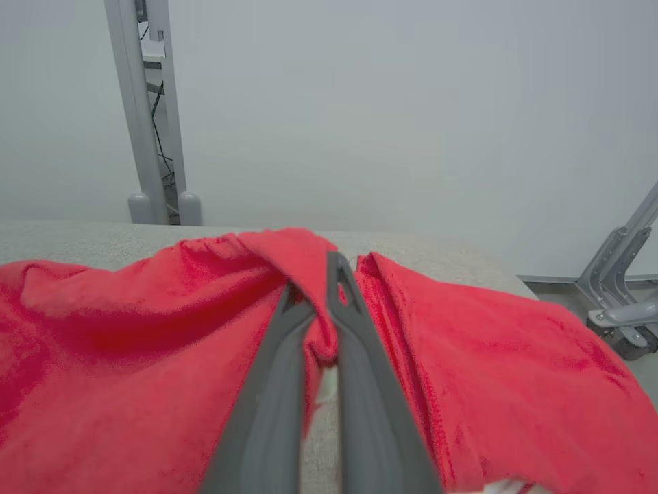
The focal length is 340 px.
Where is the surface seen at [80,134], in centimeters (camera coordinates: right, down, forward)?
(-39.5, -17.8, 53.0)

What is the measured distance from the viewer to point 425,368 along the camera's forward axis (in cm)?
16.4

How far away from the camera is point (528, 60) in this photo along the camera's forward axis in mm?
546

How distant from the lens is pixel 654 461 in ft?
0.544

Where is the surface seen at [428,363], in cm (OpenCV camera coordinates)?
(5.2, 6.0, 16.9)

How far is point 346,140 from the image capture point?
0.590 meters

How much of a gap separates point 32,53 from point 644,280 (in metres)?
1.372

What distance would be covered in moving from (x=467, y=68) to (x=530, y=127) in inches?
6.67

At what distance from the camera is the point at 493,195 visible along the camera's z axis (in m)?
0.676

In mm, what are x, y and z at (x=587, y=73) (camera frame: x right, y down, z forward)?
(433, -290, 563)

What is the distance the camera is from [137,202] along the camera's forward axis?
0.592 metres

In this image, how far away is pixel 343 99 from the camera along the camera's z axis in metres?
0.553

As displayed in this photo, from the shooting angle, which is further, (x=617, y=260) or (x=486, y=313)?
(x=617, y=260)

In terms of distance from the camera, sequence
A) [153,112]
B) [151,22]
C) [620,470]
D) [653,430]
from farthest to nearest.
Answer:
[153,112] → [151,22] → [653,430] → [620,470]

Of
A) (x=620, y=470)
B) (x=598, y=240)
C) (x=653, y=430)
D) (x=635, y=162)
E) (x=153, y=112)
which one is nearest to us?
(x=620, y=470)

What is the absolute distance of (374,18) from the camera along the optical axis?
0.498 m

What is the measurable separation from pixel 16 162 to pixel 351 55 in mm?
568

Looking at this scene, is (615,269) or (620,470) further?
(615,269)

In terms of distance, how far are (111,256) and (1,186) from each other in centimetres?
48.1

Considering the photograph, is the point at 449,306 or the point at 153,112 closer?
the point at 449,306

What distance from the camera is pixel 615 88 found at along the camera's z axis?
579 millimetres

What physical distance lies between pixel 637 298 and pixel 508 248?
402 millimetres

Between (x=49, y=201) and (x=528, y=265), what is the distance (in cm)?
100.5
